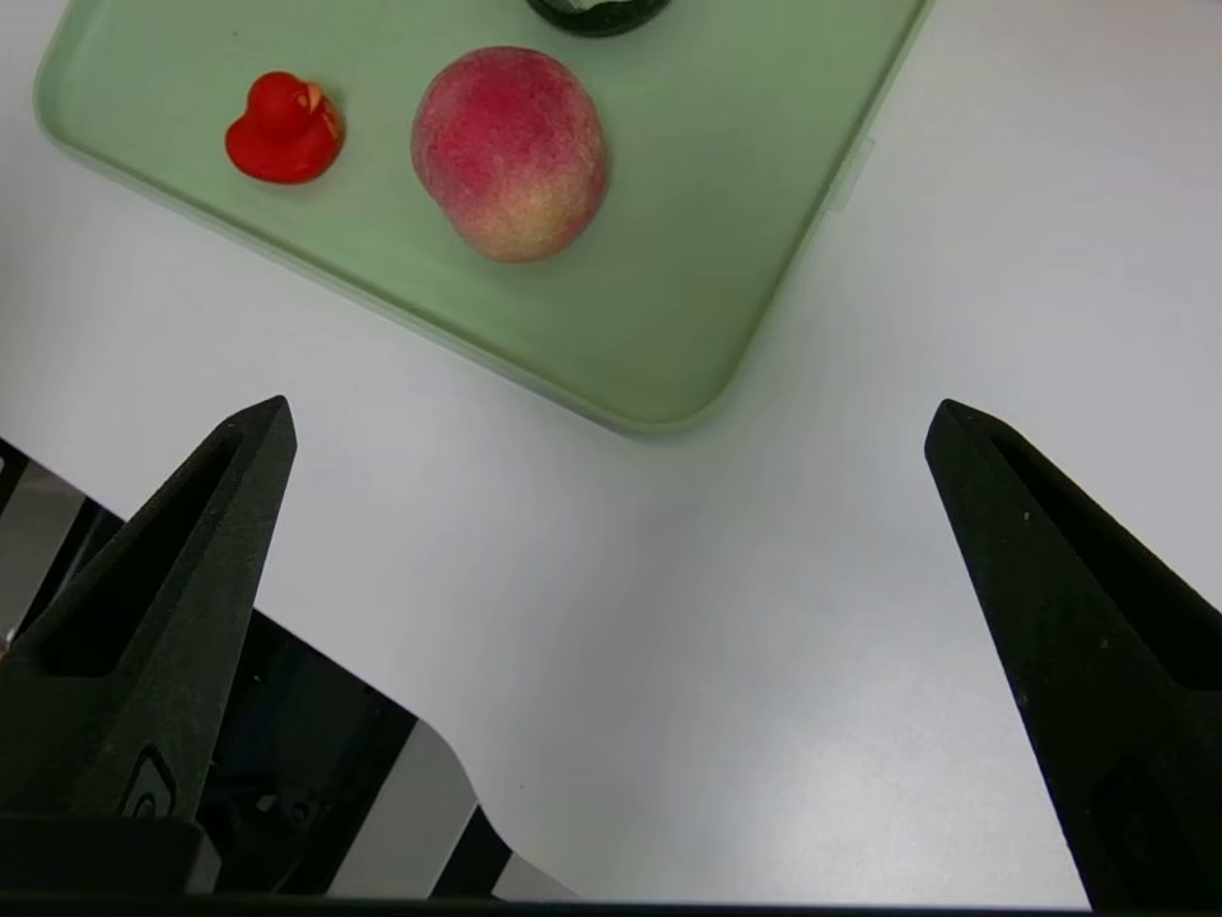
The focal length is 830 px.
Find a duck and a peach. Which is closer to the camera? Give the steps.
Duck: at (283, 138), depth ≈ 35.1 cm
Peach: at (509, 157), depth ≈ 28.0 cm
Comparison: 28.0 < 35.1
Answer: peach
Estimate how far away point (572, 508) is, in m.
0.329
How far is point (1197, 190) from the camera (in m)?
0.284
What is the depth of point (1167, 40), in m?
0.292
